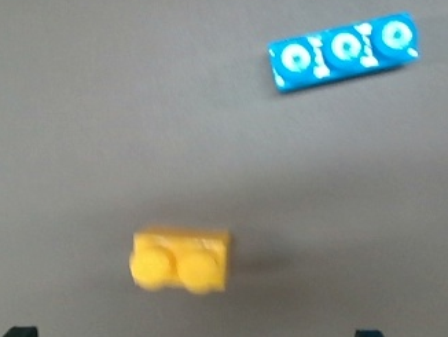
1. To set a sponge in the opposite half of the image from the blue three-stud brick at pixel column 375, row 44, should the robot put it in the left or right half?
left
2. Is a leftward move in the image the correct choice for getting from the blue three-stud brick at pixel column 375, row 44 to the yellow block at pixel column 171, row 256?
yes
